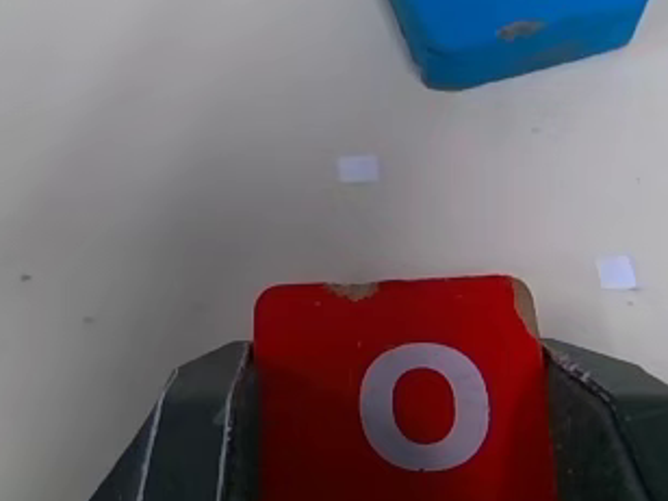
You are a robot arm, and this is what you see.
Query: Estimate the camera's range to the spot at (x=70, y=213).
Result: 12.5 cm
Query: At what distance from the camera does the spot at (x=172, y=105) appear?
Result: 13.3 cm
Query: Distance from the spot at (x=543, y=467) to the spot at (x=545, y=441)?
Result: 0.3 cm
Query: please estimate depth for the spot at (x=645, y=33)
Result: 13.7 cm
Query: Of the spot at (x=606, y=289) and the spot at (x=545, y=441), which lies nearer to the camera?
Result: The spot at (x=545, y=441)
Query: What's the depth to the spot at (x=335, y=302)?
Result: 10.0 cm
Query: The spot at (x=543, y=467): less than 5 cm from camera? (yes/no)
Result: No
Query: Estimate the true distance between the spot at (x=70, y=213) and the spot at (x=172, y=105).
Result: 2.4 cm
